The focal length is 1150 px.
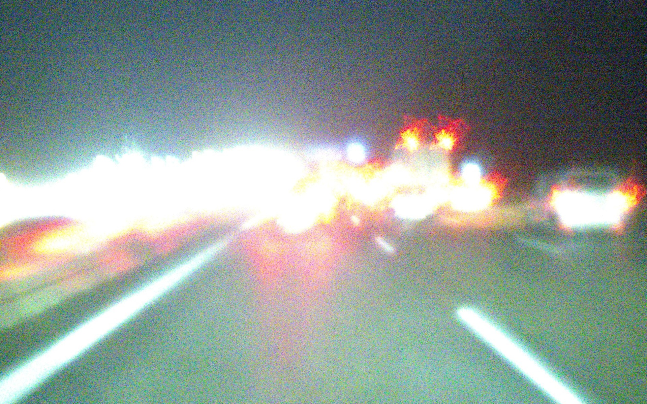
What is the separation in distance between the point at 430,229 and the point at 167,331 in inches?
1123

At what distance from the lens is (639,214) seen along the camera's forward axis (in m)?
29.6

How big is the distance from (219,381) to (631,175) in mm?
22723

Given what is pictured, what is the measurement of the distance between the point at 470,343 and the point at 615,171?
19.5m

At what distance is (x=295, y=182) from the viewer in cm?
2912

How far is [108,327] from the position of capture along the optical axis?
479 inches

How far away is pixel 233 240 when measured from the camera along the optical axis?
28925 millimetres

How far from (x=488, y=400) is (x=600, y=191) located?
22270 mm

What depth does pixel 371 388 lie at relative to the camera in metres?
8.63

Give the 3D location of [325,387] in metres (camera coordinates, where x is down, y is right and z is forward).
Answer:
(1.42, 0.03, 8.70)

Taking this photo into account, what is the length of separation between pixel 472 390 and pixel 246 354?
2509mm

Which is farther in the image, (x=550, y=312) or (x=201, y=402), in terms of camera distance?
(x=550, y=312)

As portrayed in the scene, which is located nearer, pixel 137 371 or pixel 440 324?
pixel 137 371

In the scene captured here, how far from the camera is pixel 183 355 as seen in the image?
10.4 m

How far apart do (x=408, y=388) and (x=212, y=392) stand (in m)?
1.49

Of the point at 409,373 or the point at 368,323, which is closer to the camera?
the point at 409,373

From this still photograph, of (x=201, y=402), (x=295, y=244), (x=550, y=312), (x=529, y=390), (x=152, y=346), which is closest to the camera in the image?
(x=201, y=402)

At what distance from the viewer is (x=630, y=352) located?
1088 centimetres

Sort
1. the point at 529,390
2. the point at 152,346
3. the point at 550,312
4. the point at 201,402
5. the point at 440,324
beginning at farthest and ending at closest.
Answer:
the point at 550,312
the point at 440,324
the point at 152,346
the point at 529,390
the point at 201,402

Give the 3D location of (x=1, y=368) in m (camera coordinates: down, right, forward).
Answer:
(1.39, -2.62, 9.44)

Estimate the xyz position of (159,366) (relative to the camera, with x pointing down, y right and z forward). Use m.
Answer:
(1.40, -1.34, 9.61)

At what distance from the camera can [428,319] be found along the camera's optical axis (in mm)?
13046

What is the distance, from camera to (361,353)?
10403mm
